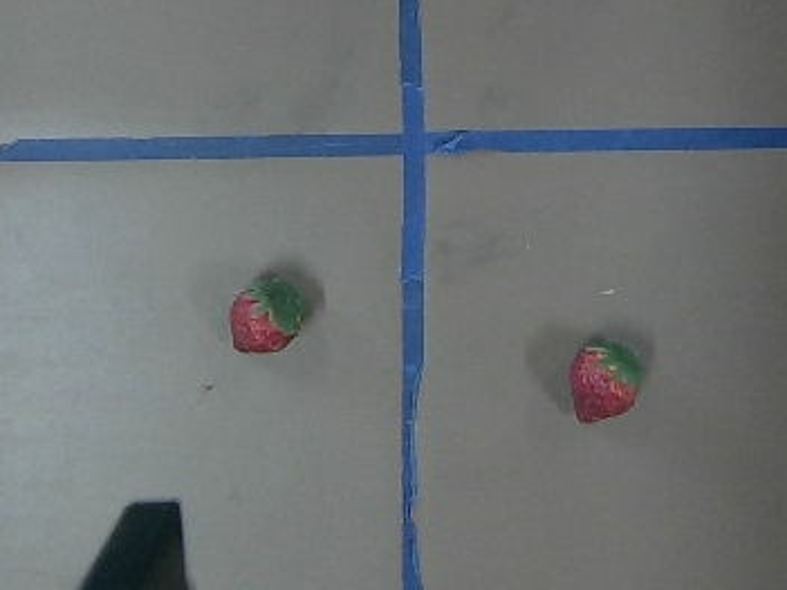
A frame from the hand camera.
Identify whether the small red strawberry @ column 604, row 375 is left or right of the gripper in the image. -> Right.
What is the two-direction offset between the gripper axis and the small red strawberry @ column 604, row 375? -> Right by 6.7 centimeters; down by 7.3 centimeters.
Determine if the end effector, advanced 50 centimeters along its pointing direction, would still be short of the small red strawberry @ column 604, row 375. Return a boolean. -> False
